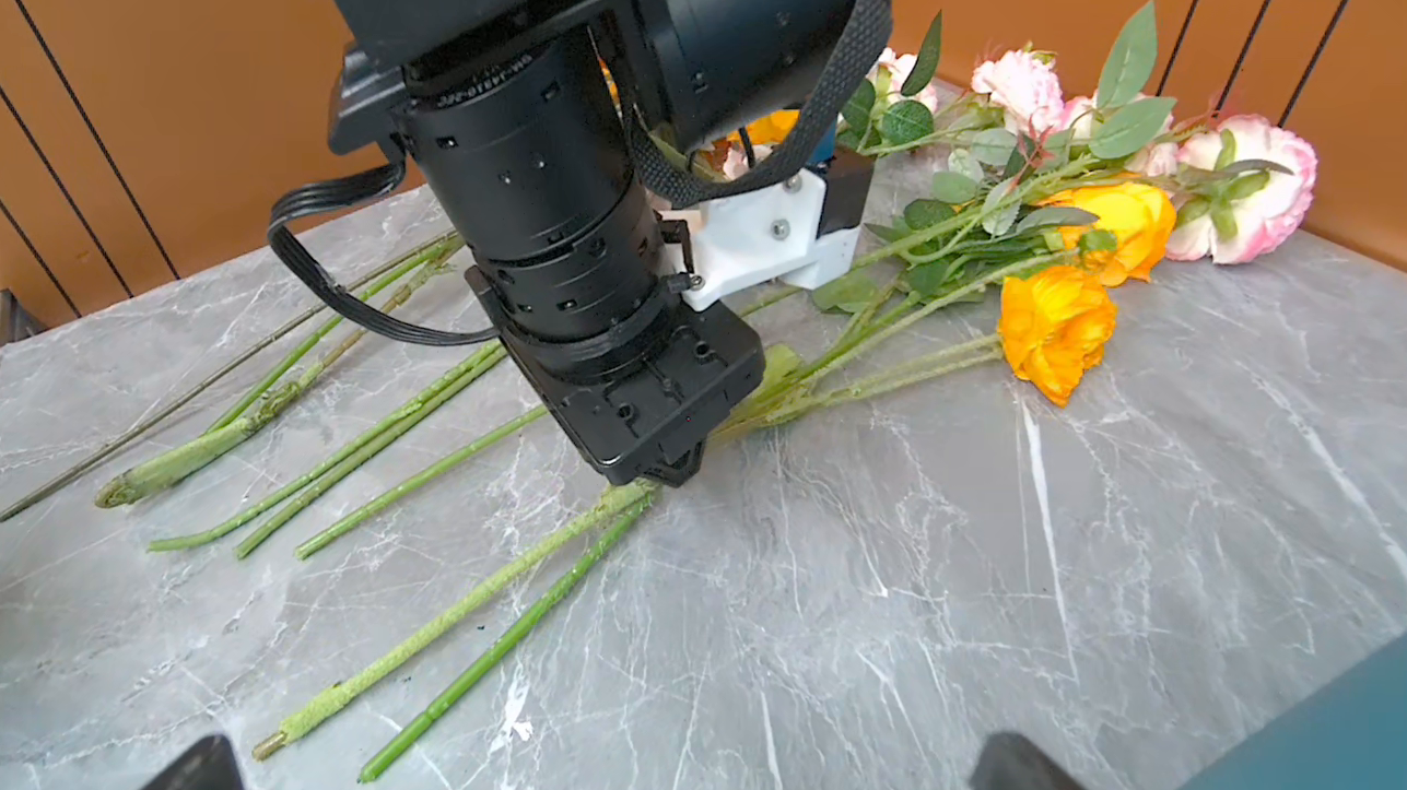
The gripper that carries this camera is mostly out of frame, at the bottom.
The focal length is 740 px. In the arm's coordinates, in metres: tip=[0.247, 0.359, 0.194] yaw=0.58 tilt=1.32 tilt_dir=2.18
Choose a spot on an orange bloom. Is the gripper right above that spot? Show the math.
Orange bloom: at (1053, 309)
Spot straight below the gripper: below the image
Gap right in the image ≈ 0.210 m
Gap up in the image ≈ 0.247 m
Image right, in the arm's axes = (cos(yaw), sin(yaw)) = (cos(0.58), sin(0.58)) = (0.836, 0.548)
Image up, in the arm's axes = (-sin(yaw), cos(yaw)) = (-0.548, 0.836)
Move = gap right × image right + gap up × image up = 0.210 × (0.836, 0.548) + 0.247 × (-0.548, 0.836) = (0.040, 0.322) m
Goal = tip + move = (0.247, 0.359) + (0.040, 0.322) = (0.287, 0.681) m
Distance to move = √(0.040² + 0.322²) = 0.324 m
Lined up (within 0.02 m)? 0.324 ≥ 0.02, so no
